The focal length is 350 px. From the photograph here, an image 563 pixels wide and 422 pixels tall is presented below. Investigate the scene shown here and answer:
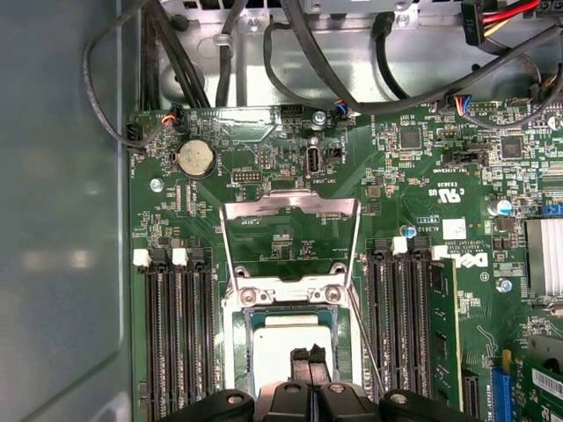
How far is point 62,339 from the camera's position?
14.0 cm

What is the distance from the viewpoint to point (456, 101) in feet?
0.60

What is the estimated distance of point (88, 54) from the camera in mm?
161

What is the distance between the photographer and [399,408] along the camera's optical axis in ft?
0.30

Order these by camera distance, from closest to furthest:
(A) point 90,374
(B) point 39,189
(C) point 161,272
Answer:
(B) point 39,189
(A) point 90,374
(C) point 161,272

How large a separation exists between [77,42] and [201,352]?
0.17 metres

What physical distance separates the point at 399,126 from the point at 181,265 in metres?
0.14

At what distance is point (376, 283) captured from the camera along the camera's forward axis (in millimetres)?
193

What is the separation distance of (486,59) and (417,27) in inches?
1.85

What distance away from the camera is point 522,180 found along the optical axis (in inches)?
7.78

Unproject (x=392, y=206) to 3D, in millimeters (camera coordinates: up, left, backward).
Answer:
(6, -64, -198)

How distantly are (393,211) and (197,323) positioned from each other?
0.13 metres

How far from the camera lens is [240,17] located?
214mm

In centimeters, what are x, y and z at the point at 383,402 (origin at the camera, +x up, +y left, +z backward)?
(-5.1, -2.8, -9.4)

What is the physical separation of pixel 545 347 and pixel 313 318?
0.360 feet

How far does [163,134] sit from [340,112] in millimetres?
101

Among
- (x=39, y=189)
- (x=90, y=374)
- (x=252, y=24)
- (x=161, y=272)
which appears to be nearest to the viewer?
(x=39, y=189)

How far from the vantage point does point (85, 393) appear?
15.4cm

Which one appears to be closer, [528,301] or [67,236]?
[67,236]

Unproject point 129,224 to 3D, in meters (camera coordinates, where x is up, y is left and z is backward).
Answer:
(-0.005, 0.086, -0.198)

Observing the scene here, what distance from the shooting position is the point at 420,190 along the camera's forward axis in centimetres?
19.8

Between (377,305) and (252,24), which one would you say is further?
(252,24)

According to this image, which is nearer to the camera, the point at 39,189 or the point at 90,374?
the point at 39,189
